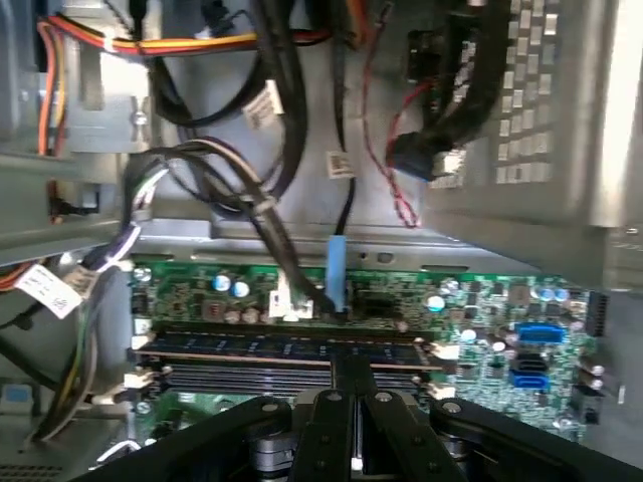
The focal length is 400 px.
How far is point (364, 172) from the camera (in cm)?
20.7
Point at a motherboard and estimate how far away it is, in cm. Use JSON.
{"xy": [500, 341], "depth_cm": 20.6}
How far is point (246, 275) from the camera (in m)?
0.204
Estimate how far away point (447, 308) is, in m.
0.205
